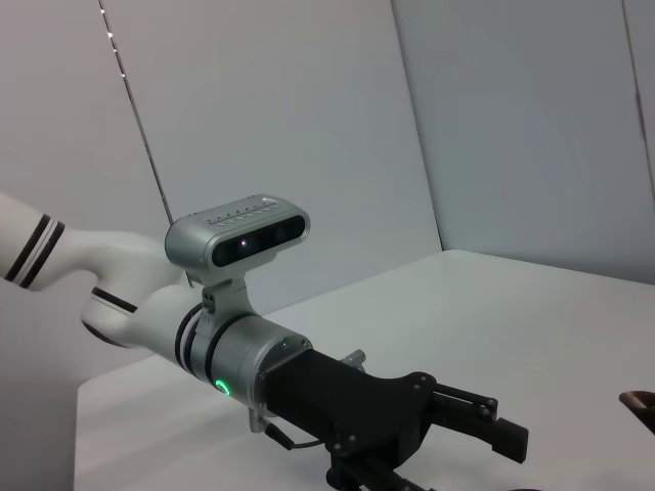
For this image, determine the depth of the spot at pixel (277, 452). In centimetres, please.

51.3cm

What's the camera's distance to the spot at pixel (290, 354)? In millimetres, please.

412mm

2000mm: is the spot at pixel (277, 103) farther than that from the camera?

No

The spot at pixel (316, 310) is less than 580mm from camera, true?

No

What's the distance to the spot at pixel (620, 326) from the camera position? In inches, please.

23.1in

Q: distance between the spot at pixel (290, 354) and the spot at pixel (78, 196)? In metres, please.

0.492m

